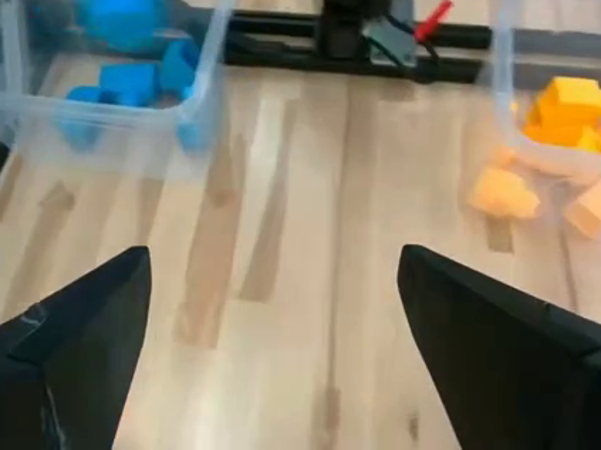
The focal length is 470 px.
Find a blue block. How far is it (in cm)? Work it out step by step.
Pixel: (125, 80)
Edge pixels: (100, 85), (156, 85)
Size in pixels = 156 - 100 = 56 px
True size ≈ 6.4 cm
Distance = focal length * true size / size in pixels = 470 * 6.4 / 56 = 53.7 cm
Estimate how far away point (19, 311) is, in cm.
44.2
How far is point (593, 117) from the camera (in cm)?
43.6
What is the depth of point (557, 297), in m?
0.416
